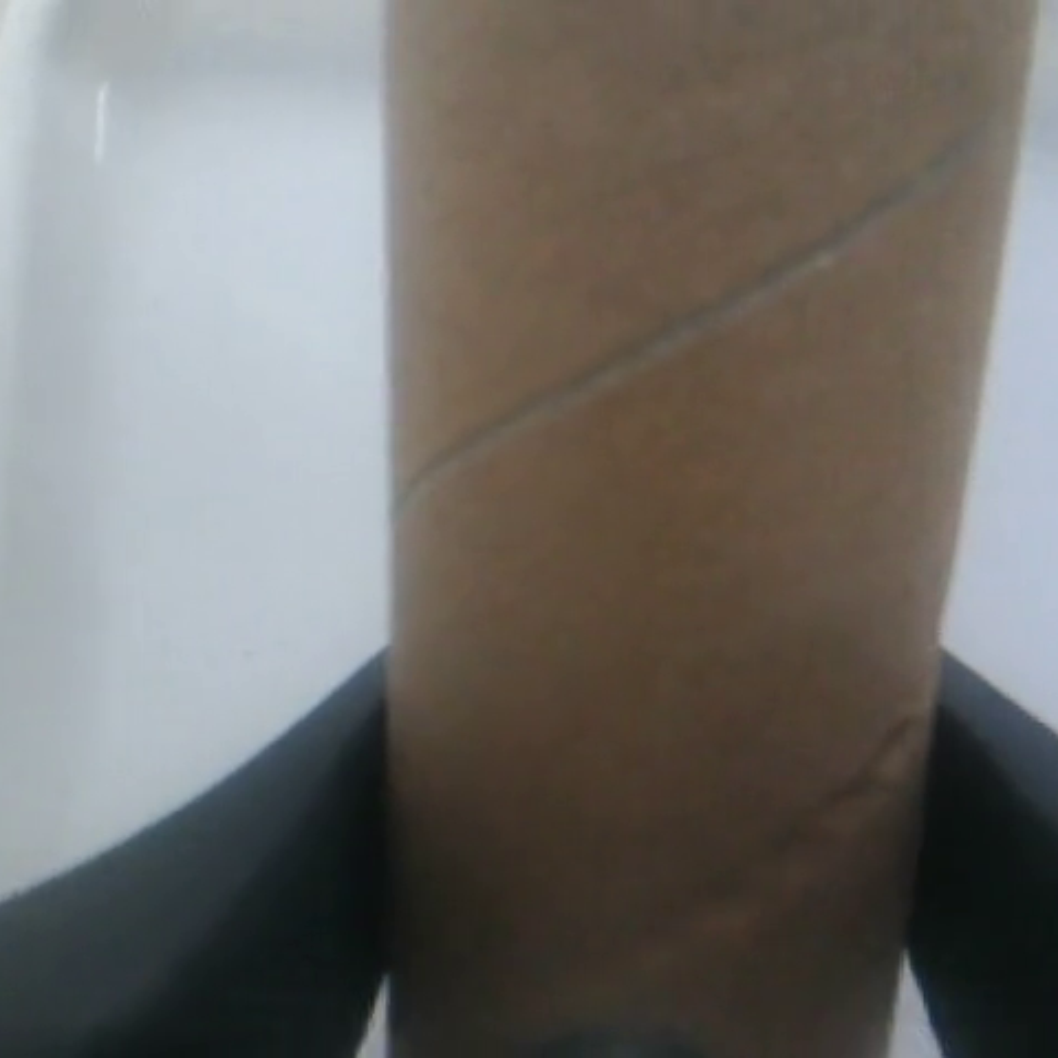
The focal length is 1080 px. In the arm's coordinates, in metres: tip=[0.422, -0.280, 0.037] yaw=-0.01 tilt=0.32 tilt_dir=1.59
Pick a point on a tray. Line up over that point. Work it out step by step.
Tray: pixel (166, 571)
Going straight down, the gripper lands at: (665, 768)
Offset right in the picture ≈ -0.077 m
Offset up in the picture ≈ 0.015 m
Picture right, in the arm's axes = (cos(yaw), sin(yaw)) = (cos(-0.01), sin(-0.01)) = (1.000, -0.010)
Picture up, in the arm's axes = (-sin(yaw), cos(yaw)) = (0.010, 1.000)
Move = offset right × picture right + offset up × picture up = -0.077 × (1.000, -0.010) + 0.015 × (0.010, 1.000) = (-0.077, 0.016) m
New position = tip + move = (0.422, -0.280) + (-0.077, 0.016) = (0.345, -0.264) m
Length of the move = √((-0.077)² + 0.016²) = 0.079 m
Lined up already (within 0.02 m)? 0.079 ≥ 0.02, so no
